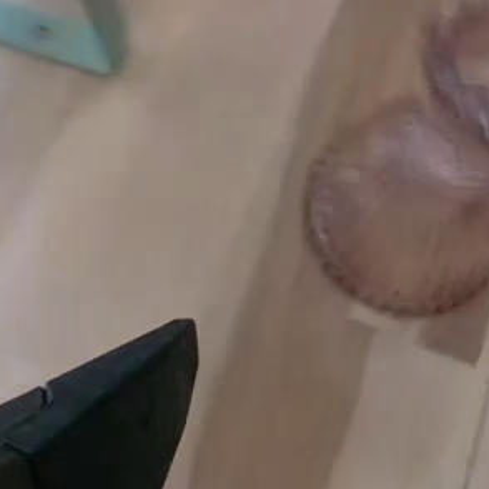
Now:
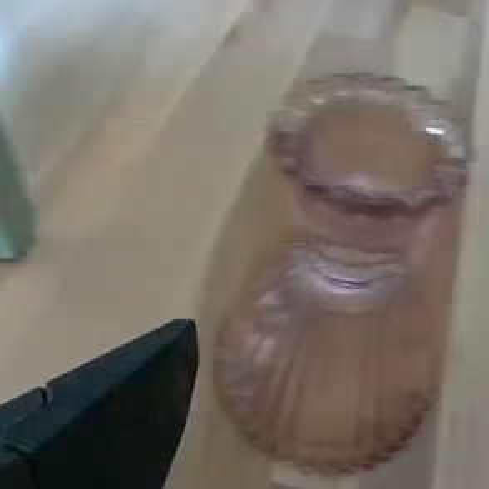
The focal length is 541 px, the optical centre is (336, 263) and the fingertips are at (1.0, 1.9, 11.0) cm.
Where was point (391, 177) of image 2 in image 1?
out of view
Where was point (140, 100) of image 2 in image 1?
out of view
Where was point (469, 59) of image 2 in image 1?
out of view
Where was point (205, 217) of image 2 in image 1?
[301, 40]
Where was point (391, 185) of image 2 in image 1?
out of view
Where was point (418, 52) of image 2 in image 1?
out of view
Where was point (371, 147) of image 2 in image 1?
out of view
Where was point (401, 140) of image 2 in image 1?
out of view
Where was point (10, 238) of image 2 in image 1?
[105, 48]
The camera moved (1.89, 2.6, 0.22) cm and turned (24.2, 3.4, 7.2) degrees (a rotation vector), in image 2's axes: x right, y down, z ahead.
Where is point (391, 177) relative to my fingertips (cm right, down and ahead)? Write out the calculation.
Match in image 1: out of view, so can't triangulate
Estimated depth ~ 11.4 cm
Right of the camera = (x - centre x) * depth / focal length = (391 - 336) * 11.4 / 541 = 1.2 cm
Down from the camera = (y - centre y) * depth / focal length = (177 - 263) * 11.4 / 541 = -1.8 cm
Offset = (right, down, depth) - fingertips = (1.2, -1.8, 11.4) - (1.0, 1.9, 11.0) = (0.2, -3.7, 0.4) cm
Would the fingertips close on that exact spot? no
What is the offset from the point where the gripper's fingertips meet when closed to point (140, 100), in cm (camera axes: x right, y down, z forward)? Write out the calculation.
Match in image 1: out of view, so can't triangulate
Estimated depth ~ 23.8 cm
Right of the camera = (x - centre x) * depth / focal length = (140 - 336) * 23.8 / 541 = -8.6 cm
Down from the camera = (y - centre y) * depth / focal length = (100 - 263) * 23.8 / 541 = -7.2 cm
Offset = (right, down, depth) - fingertips = (-8.6, -7.2, 23.8) - (1.0, 1.9, 11.0) = (-9.6, -9.1, 12.8) cm
Would the fingertips close on that exact spot? no
